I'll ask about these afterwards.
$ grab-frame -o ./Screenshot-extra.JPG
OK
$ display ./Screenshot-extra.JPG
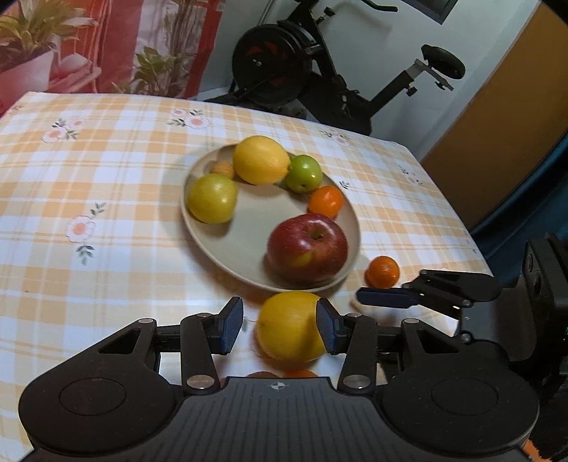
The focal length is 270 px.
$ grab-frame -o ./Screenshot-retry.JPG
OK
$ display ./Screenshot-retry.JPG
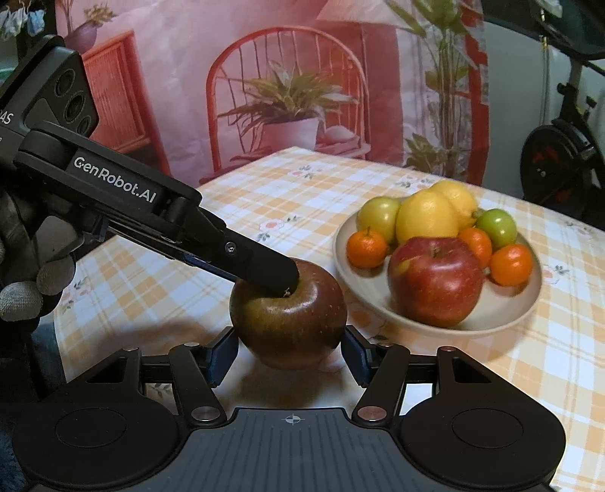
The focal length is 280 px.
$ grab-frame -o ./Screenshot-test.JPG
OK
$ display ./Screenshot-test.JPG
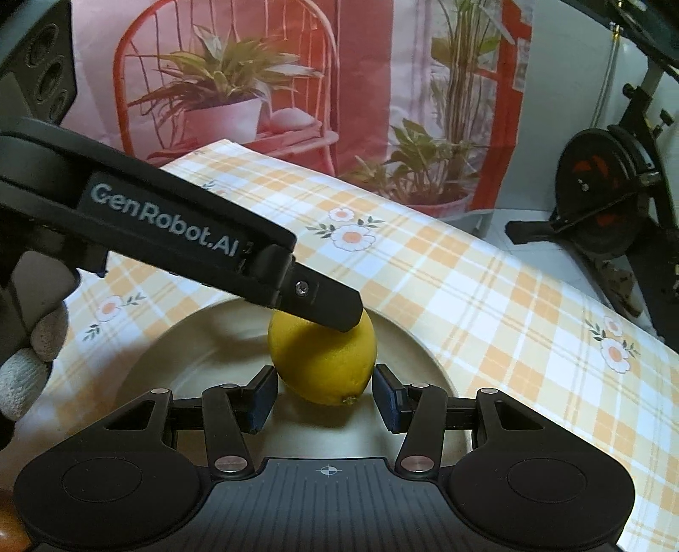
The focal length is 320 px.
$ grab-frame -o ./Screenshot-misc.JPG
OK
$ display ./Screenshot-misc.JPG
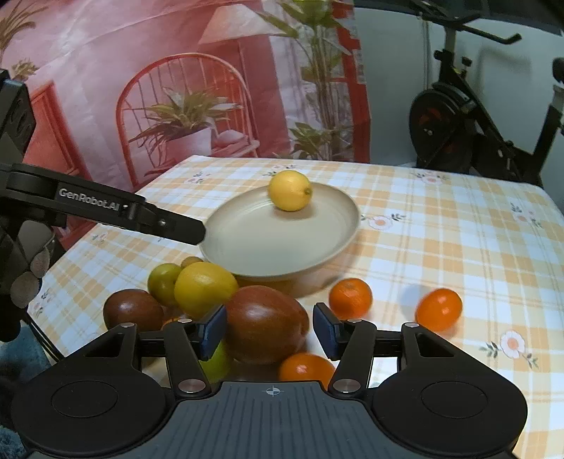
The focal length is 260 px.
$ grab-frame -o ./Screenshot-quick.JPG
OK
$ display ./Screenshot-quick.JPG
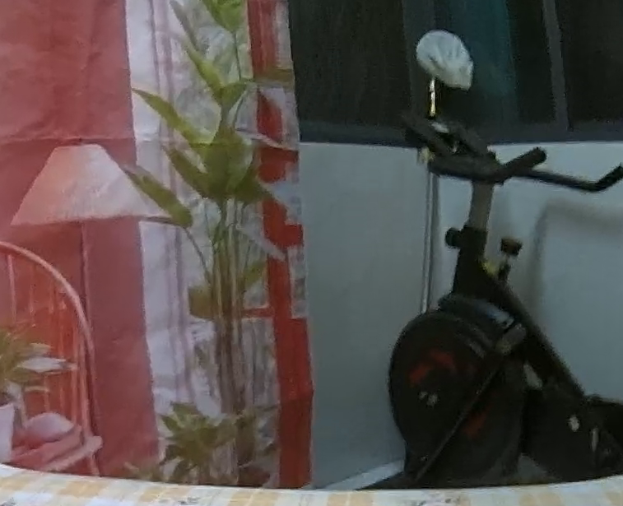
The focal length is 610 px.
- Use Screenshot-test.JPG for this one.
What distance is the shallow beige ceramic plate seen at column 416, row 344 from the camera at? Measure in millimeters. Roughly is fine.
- ~174 mm
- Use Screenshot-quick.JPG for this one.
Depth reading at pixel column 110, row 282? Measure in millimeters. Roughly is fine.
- ~951 mm
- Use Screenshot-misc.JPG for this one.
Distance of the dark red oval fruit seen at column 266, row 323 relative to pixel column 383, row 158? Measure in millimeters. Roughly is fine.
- ~1548 mm
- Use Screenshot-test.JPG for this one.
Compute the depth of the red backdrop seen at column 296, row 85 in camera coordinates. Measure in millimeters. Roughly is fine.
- ~484 mm
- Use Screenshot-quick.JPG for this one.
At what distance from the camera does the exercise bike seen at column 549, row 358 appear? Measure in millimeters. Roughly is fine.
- ~1316 mm
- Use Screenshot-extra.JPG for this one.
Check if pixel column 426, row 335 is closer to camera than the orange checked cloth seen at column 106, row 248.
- yes
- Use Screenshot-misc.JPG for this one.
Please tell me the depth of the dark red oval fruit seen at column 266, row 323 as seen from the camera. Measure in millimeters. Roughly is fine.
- ~163 mm
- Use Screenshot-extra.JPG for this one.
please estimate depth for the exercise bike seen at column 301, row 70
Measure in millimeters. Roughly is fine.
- ~1086 mm
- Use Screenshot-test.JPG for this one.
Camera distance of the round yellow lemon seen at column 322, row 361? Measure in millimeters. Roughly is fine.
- ~127 mm
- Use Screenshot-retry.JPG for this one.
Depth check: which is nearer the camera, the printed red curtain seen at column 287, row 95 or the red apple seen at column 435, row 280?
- the red apple
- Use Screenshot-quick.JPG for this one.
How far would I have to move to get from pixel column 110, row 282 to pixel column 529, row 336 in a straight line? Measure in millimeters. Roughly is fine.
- ~941 mm
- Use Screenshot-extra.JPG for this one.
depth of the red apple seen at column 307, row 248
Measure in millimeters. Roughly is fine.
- ~203 mm
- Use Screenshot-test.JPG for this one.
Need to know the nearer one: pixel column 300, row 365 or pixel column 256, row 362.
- pixel column 300, row 365
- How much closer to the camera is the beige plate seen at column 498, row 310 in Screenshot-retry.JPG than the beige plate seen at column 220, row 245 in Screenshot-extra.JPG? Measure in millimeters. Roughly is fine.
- 63 mm
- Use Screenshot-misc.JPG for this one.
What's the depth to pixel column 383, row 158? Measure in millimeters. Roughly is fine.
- ~1421 mm
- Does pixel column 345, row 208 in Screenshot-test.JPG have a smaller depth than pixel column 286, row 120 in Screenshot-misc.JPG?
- yes
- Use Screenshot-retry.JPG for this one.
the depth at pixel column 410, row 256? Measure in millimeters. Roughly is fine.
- ~162 mm
